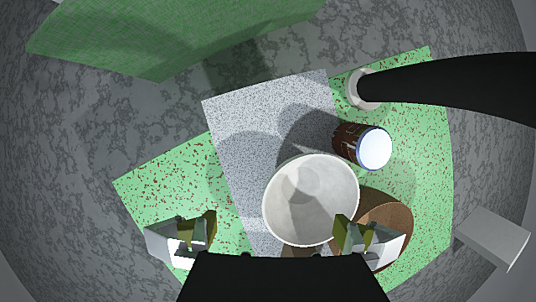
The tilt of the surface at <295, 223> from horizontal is 61°.
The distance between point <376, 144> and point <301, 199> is 19.1cm.
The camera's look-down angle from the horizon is 78°.
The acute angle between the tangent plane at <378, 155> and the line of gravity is 90°.
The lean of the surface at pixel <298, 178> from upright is 90°.
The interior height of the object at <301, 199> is 8.8cm.
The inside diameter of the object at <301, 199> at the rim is 16.2cm.
